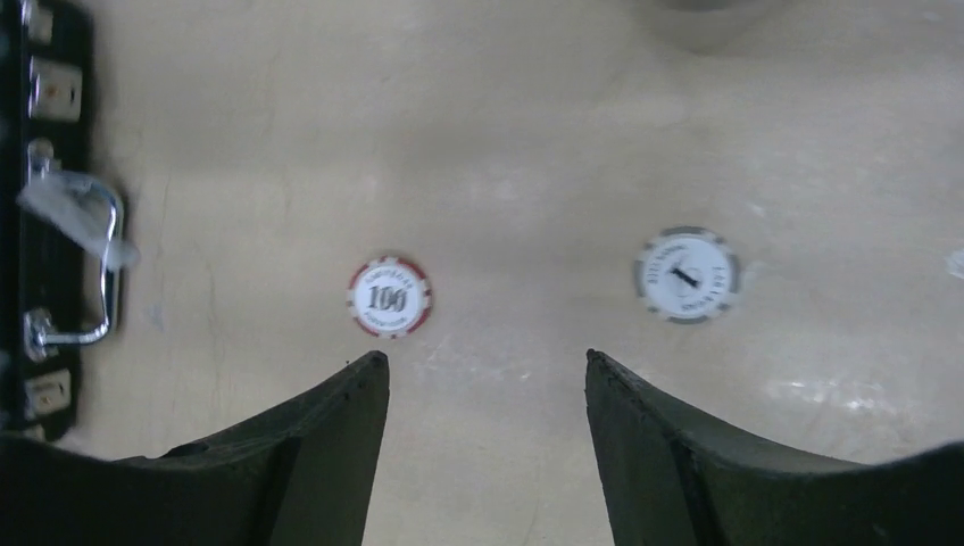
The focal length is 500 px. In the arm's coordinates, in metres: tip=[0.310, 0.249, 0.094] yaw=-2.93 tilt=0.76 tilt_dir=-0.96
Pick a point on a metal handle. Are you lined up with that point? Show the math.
Metal handle: pixel (44, 340)
Spot straight below the gripper: (549, 317)
Gap right in the image ≈ -0.313 m
Gap up in the image ≈ -0.030 m
Image right, in the arm's axes = (cos(yaw), sin(yaw)) = (cos(-2.93), sin(-2.93)) = (-0.978, -0.210)
Image up, in the arm's axes = (-sin(yaw), cos(yaw)) = (0.210, -0.978)
Move = gap right × image right + gap up × image up = -0.313 × (-0.978, -0.210) + (-0.030) × (0.210, -0.978) = (0.300, 0.095) m
Target = tip + move = (0.310, 0.249) + (0.300, 0.095) = (0.610, 0.344) m
Length of the move = √(0.300² + 0.095²) = 0.315 m
Lined up (within 0.02 m)? 0.315 ≥ 0.02, so no
